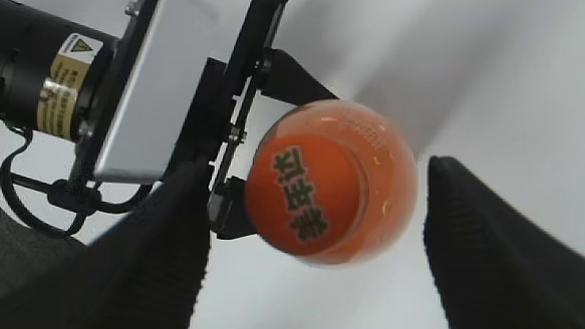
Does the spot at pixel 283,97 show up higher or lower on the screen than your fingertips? higher
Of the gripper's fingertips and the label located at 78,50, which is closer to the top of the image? the label located at 78,50
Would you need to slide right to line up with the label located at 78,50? no
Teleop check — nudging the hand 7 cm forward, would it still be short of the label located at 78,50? yes
